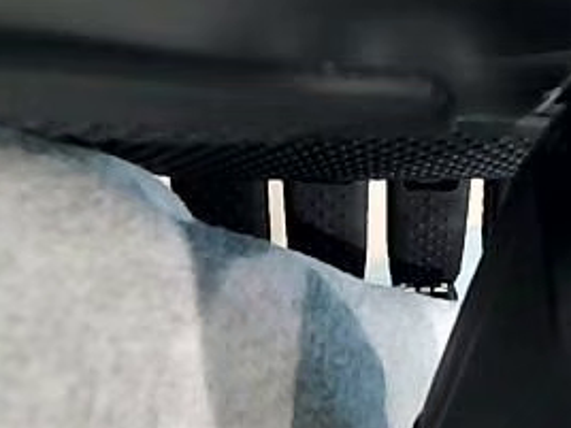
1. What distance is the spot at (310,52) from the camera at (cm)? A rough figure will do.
6 cm
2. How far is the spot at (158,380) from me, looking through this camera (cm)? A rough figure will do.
8 cm
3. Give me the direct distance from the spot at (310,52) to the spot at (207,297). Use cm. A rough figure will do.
4 cm
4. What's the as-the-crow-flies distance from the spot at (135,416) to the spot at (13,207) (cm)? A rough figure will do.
3 cm
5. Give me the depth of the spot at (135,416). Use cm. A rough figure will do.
8 cm
